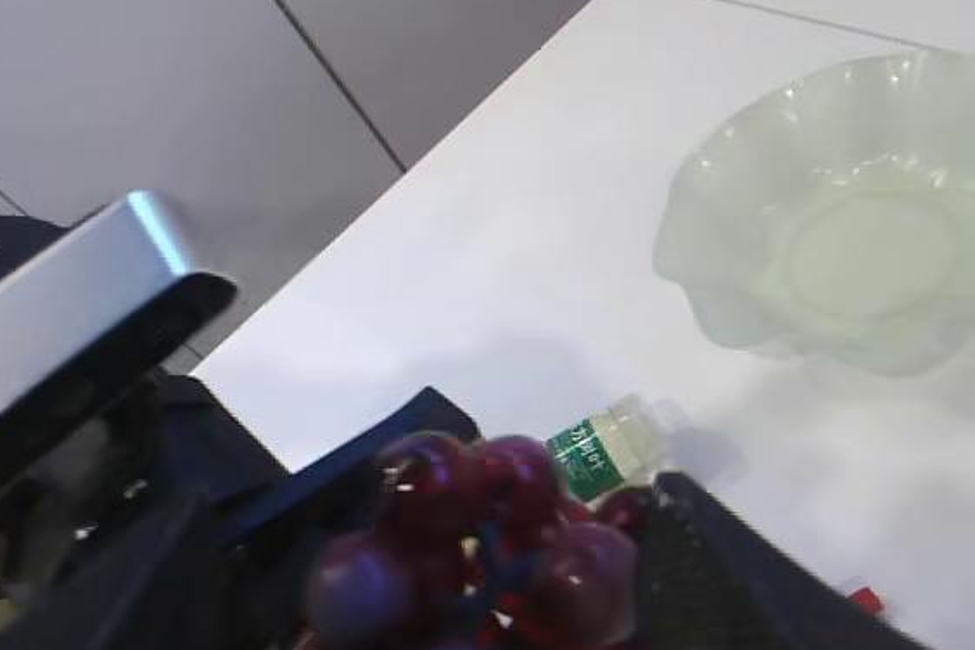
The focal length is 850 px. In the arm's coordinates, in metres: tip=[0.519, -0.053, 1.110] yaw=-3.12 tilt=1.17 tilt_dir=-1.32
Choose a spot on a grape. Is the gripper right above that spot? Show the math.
Grape: at (465, 578)
Where the gripper would land: (509, 575)
Offset right in the picture ≈ -0.007 m
Offset up in the picture ≈ 0.000 m
Picture right, in the arm's axes = (cos(yaw), sin(yaw)) = (cos(-3.12), sin(-3.12)) = (-1.000, -0.022)
Picture up, in the arm's axes = (-sin(yaw), cos(yaw)) = (0.022, -1.000)
Move = offset right × picture right + offset up × picture up = -0.007 × (-1.000, -0.022) + 0.000 × (0.022, -1.000) = (0.007, 0.000) m
Target = tip + move = (0.519, -0.053) + (0.007, 0.000) = (0.526, -0.053) m
Length of the move = √(0.007² + 0.000²) = 0.007 m
Lined up (within 0.02 m)? 0.007 < 0.02, so yes
